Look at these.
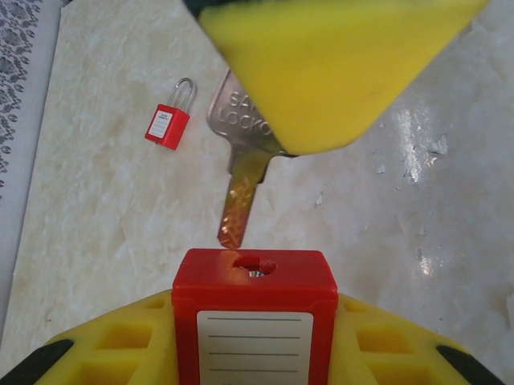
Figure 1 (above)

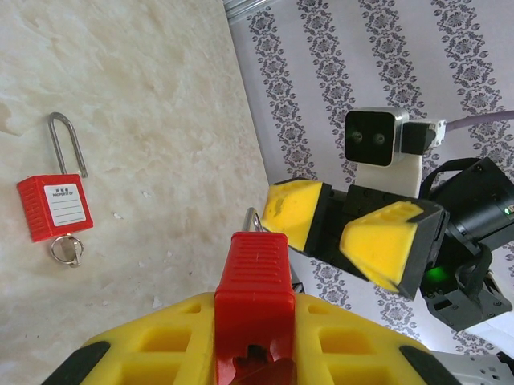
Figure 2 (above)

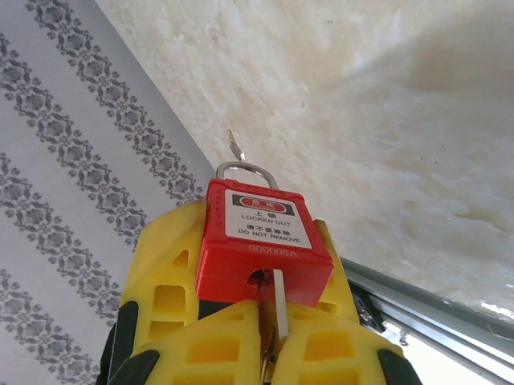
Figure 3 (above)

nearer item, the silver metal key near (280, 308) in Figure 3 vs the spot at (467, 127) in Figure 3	the silver metal key near (280, 308) in Figure 3
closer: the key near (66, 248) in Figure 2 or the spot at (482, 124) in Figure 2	the key near (66, 248) in Figure 2
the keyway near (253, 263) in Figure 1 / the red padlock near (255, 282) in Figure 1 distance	1.2 cm
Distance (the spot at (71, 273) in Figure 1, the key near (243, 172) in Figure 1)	43.3 cm
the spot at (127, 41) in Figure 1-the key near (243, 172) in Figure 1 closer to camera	the key near (243, 172) in Figure 1
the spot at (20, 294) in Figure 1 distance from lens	47.3 cm
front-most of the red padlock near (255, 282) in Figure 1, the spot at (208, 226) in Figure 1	the red padlock near (255, 282) in Figure 1
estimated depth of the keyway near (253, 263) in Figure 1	8.4 cm
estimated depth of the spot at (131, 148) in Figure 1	41.7 cm
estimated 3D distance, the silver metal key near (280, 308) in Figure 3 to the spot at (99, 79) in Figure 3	71.2 cm
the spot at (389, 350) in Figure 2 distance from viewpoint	6.3 cm
